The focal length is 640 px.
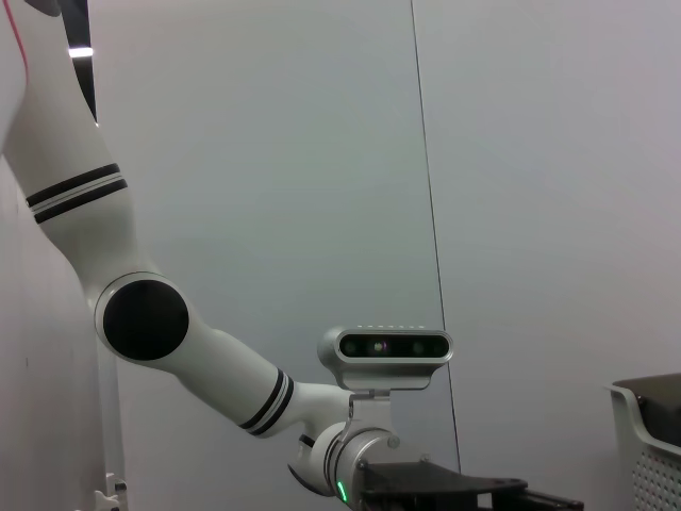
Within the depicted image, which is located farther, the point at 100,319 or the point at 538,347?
the point at 538,347

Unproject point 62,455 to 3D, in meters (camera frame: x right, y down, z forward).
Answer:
(-0.693, 0.481, 1.580)

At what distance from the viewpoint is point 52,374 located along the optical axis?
1.56m

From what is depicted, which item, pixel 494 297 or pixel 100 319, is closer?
pixel 100 319

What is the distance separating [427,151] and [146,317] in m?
0.46

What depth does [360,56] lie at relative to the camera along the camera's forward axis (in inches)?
31.81

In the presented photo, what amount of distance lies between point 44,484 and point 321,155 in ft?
3.76

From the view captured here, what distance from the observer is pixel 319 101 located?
801mm

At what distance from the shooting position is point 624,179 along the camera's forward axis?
0.82 metres

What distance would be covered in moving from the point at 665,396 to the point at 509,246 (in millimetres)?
259

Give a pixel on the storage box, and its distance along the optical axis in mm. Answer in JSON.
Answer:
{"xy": [645, 442], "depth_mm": 520}

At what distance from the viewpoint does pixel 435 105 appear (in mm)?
812

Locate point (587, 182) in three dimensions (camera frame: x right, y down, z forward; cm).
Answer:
(30.4, -9.4, 82.1)

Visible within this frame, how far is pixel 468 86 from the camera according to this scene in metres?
0.82

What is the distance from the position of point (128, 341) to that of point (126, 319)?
0.01m

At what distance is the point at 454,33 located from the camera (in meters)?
0.82

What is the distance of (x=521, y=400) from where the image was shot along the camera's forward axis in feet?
2.62
